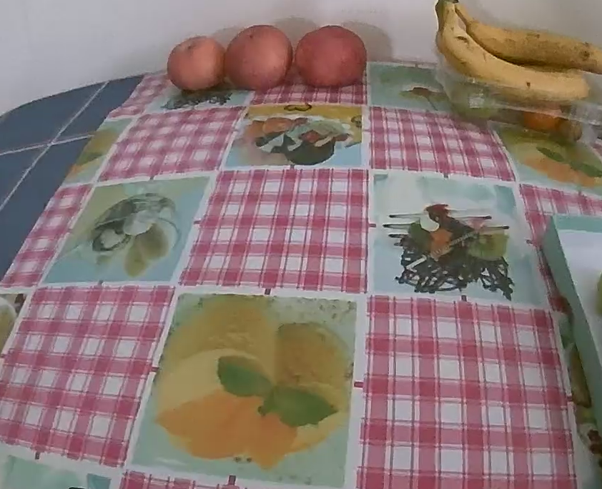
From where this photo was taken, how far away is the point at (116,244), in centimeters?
32.4 centimeters
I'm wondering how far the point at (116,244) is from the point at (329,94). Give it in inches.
11.1 inches
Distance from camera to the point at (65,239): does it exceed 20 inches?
No
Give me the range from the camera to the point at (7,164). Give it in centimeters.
46.4 centimeters
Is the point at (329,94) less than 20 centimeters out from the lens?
No
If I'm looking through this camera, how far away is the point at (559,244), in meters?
0.256 meters
